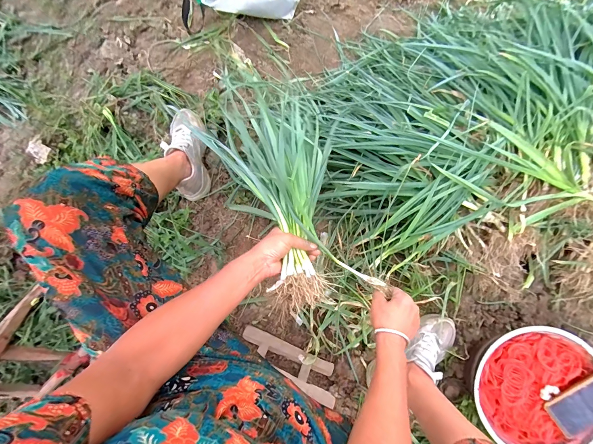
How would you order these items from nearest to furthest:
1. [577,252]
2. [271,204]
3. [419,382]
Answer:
[271,204], [419,382], [577,252]

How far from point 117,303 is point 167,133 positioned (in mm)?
555

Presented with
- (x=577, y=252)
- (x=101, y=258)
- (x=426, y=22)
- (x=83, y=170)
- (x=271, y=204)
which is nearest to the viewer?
(x=101, y=258)

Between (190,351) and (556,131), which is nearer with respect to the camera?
(190,351)

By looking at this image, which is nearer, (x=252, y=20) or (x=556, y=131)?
(x=556, y=131)

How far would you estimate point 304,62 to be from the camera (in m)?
0.848

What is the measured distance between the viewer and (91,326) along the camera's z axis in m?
0.349

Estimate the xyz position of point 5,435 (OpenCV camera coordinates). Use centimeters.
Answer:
(-20.8, 15.3, 19.5)

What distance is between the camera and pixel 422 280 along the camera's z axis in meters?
0.678

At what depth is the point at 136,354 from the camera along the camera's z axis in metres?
0.326

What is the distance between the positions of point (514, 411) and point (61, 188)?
88.5 cm

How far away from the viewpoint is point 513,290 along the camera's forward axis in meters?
0.697

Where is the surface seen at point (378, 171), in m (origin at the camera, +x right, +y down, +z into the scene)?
(0.198, -0.121, 0.658)

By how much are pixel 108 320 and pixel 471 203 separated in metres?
0.687

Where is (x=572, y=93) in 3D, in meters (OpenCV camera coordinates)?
(0.509, -0.238, 0.502)

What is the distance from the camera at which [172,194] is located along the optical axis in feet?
2.510

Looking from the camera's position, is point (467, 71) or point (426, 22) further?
point (426, 22)

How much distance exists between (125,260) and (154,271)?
4.4cm

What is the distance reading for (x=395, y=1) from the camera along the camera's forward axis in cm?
87.1

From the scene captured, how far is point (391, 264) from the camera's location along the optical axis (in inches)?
27.00

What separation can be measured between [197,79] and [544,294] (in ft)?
3.771

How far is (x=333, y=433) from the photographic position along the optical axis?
0.394 m

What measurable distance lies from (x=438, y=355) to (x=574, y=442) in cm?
27.5
